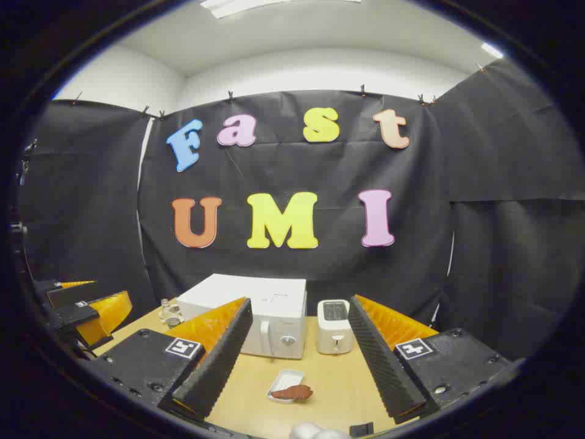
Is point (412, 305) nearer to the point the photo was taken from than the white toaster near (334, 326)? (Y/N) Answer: N.
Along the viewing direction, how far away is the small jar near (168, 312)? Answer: Around 52.7 centimetres.
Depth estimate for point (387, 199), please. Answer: Around 91.0 centimetres.
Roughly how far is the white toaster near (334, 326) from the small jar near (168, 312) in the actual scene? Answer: Around 58.5 centimetres.
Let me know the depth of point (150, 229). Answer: Around 98.9 centimetres.
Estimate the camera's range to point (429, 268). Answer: Around 86.8 centimetres.
